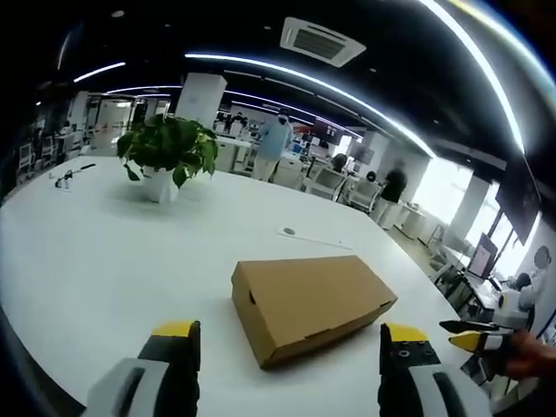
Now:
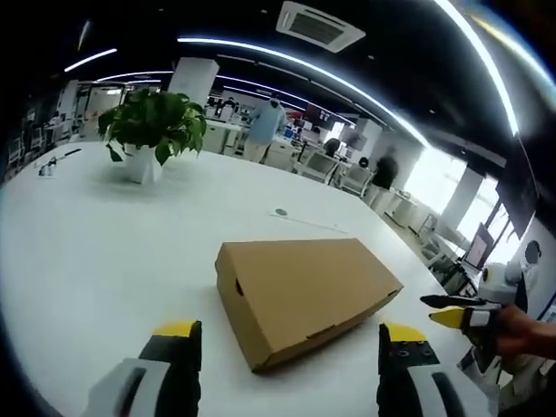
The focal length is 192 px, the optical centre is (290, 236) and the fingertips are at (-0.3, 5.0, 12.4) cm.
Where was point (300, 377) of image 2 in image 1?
[304, 374]
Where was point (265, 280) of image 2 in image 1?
[273, 292]
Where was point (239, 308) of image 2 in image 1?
[252, 316]
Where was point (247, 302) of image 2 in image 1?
[258, 310]
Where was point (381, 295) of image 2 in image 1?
[375, 306]
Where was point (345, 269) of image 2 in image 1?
[343, 283]
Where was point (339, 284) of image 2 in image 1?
[337, 296]
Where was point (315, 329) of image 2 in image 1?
[313, 331]
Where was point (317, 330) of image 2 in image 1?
[314, 332]
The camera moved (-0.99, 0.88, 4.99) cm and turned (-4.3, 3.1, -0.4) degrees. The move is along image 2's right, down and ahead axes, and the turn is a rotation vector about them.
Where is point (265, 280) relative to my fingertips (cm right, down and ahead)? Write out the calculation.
Same point in image 1: (273, 292)
Lens distortion: small
With the camera's turn undone = (273, 292) rotated by (4.3, -3.1, 0.4) degrees = (263, 277)
Parallax in y = 277 - 280 = -3 px, too small to triangulate
Estimated depth ≈ 21.4 cm
Right of the camera ≈ -2.9 cm
Down from the camera ≈ 5.1 cm
Offset = (right, down, depth) - fingertips = (-2.9, 5.1, 21.4) - (-0.3, 5.0, 12.4) = (-2.6, 0.1, 9.0) cm
Between the fingers? no
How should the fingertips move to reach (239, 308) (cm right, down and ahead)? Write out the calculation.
Same point in image 1: (252, 316)
Lens distortion: small
With the camera's turn undone = (252, 316) rotated by (4.3, -3.1, 0.4) degrees = (242, 300)
Parallax in y = 300 - 308 = -8 px, too small to triangulate
Estimated depth ≈ 20.1 cm
Right of the camera ≈ -5.8 cm
Down from the camera ≈ 8.2 cm
Offset = (right, down, depth) - fingertips = (-5.8, 8.2, 20.1) - (-0.3, 5.0, 12.4) = (-5.5, 3.2, 7.7) cm
Between the fingers? no
